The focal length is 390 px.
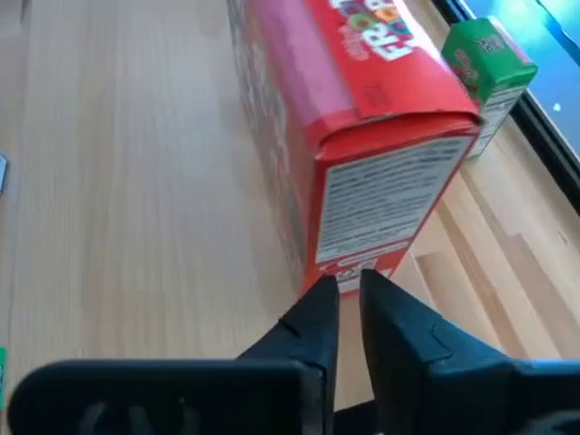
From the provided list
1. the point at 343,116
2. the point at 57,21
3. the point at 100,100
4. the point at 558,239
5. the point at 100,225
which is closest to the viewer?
the point at 343,116

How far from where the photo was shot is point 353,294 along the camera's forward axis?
7.54 inches

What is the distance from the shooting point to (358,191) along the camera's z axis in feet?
0.311

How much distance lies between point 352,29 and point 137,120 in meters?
0.187

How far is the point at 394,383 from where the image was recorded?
2.81 inches

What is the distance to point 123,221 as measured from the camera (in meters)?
0.213

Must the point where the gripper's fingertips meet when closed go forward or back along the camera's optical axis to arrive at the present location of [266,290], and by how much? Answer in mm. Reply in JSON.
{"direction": "forward", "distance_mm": 86}

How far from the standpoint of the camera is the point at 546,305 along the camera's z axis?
335 millimetres

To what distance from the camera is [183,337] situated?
0.184 metres

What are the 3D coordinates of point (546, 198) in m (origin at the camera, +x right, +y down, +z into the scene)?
(0.266, -0.019, 0.388)

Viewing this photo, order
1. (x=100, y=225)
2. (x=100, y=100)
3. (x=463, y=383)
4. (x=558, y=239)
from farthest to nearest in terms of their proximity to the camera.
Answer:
(x=558, y=239)
(x=100, y=100)
(x=100, y=225)
(x=463, y=383)

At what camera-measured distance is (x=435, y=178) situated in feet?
0.326

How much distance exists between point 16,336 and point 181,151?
0.402 feet

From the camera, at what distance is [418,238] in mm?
367

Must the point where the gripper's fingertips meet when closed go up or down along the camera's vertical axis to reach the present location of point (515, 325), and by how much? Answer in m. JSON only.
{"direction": "down", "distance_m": 0.075}

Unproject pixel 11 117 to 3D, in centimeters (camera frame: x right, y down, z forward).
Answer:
(-30.1, -10.8, 43.9)

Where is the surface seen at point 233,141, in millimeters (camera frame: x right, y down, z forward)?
(-33, -46, 239)

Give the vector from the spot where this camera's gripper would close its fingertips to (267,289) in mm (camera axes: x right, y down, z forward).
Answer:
(-28, 17, 86)

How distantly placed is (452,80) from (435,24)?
1.703ft

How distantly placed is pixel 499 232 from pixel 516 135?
0.132 metres

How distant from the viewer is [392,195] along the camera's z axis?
3.99 inches

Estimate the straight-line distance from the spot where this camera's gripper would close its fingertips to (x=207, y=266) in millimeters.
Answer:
110

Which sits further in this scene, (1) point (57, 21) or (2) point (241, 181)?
(1) point (57, 21)

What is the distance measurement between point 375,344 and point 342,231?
0.037m

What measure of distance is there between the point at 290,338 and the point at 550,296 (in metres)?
0.364

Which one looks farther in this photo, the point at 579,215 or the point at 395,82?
the point at 579,215

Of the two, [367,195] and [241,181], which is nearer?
[367,195]
